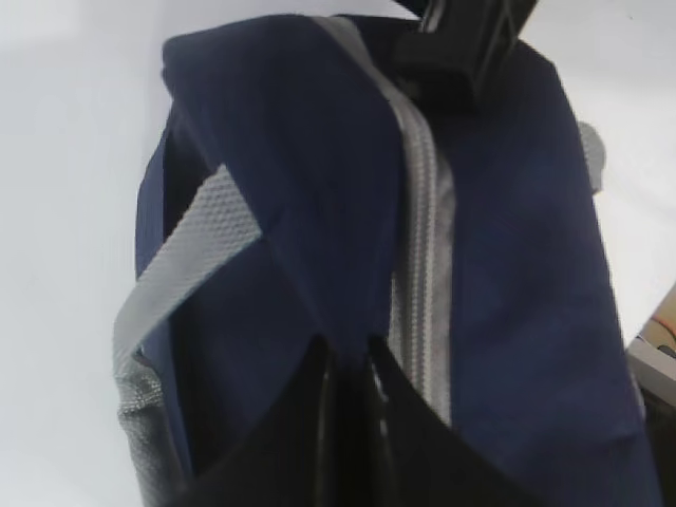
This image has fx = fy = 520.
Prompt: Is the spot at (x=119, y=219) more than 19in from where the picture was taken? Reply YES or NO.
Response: NO

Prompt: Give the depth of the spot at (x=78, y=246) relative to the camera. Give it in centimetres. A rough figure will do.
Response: 32cm

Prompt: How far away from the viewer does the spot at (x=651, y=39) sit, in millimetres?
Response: 351mm

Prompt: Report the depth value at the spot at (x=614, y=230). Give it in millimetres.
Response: 339mm

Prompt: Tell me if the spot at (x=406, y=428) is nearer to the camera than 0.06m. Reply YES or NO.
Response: NO

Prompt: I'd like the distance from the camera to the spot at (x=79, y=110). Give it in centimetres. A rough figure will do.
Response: 33cm

